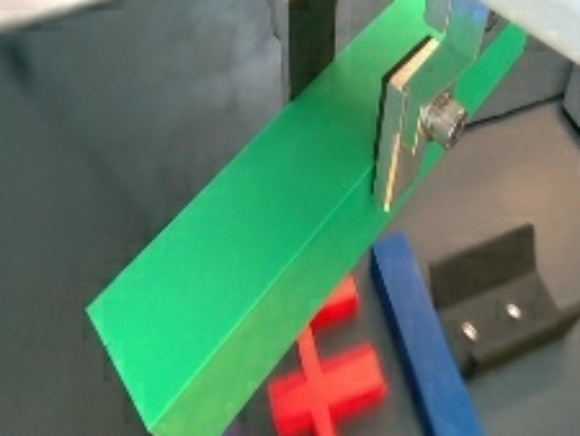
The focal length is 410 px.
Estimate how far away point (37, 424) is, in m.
0.292
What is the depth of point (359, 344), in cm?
41.1
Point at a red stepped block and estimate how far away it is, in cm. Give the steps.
Location: (313, 401)
Opposite edges: (278, 424), (386, 390)
Size in the image = √((386 - 278)² + (424 - 390)²) = 113 px
True size ≈ 10.0 cm
Depth = focal length · true size / size in the image = 410 · 10.0 / 113 = 36.3 cm
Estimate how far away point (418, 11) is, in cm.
18.1
